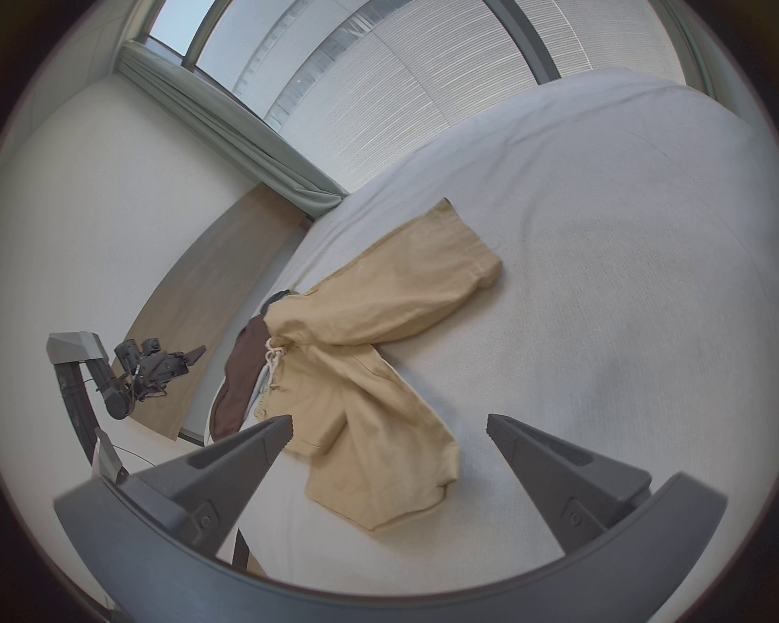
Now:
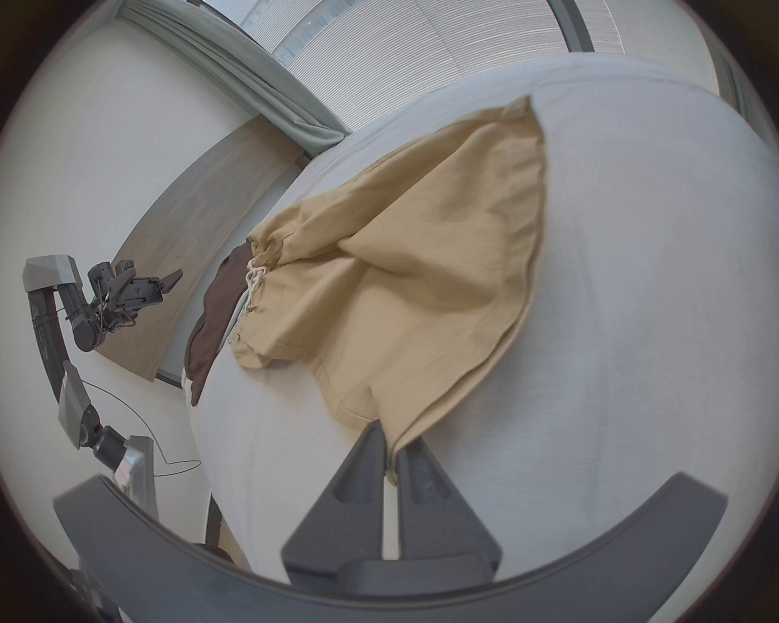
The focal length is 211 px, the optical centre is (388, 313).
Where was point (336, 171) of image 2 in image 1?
[337, 245]
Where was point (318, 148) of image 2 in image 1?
[319, 211]
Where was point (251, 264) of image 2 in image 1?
[269, 344]
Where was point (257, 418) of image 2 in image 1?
[291, 488]
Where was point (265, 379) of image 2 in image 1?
[295, 456]
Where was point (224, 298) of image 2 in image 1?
[245, 371]
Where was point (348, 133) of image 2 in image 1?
[345, 195]
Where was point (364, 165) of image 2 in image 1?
[362, 245]
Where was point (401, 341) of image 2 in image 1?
[399, 441]
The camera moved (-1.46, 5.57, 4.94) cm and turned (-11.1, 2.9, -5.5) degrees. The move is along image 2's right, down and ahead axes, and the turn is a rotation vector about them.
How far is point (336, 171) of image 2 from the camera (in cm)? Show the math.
Match in image 1: (337, 245)
Lens distortion: too large to triangulate
Depth ≈ 50.6 cm
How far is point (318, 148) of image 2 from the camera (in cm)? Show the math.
Match in image 1: (319, 211)
Lens distortion: too large to triangulate
Depth ≈ 100.4 cm
